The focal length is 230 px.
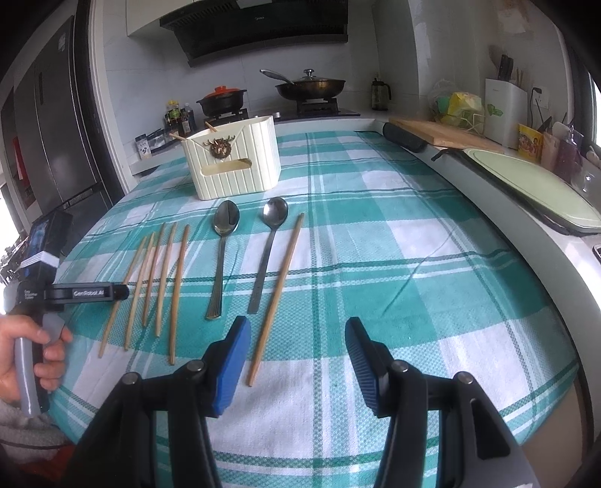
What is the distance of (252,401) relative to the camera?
137mm

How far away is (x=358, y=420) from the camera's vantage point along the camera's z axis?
119 mm

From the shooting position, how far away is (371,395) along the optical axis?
2.81 inches

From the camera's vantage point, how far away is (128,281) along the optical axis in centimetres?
25.7

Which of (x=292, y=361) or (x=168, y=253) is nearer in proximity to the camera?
(x=292, y=361)

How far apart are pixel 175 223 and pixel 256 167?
0.554ft

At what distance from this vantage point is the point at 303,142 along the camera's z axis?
65.6 cm

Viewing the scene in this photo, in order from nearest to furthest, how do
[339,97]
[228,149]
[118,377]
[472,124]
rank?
[118,377] → [228,149] → [472,124] → [339,97]

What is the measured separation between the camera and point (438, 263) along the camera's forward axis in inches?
8.49

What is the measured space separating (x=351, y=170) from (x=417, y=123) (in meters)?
0.307

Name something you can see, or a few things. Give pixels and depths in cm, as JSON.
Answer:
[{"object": "single chopstick", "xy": [276, 297], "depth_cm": 21.0}]

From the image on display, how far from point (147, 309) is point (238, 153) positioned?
28.0cm

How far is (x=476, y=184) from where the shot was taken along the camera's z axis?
0.259 meters

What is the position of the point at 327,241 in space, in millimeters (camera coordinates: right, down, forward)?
(36, -22, 268)

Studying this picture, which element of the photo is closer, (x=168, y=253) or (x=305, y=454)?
(x=305, y=454)

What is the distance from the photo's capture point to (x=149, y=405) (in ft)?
0.194

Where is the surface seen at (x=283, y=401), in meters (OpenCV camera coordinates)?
(-0.009, 0.096, 0.136)

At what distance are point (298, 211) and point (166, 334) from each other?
0.237 meters
